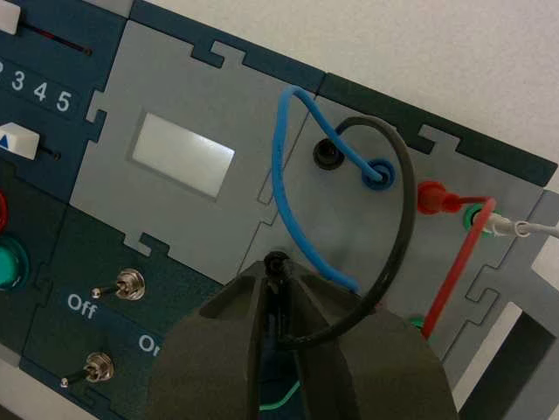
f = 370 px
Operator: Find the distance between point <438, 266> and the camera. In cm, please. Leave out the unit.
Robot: 16.3
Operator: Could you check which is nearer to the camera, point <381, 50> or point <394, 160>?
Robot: point <394, 160>
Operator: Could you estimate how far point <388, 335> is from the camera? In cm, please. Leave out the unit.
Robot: 7.9
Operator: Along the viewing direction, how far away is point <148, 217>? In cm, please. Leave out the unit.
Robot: 18.3
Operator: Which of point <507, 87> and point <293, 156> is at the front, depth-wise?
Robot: point <293, 156>
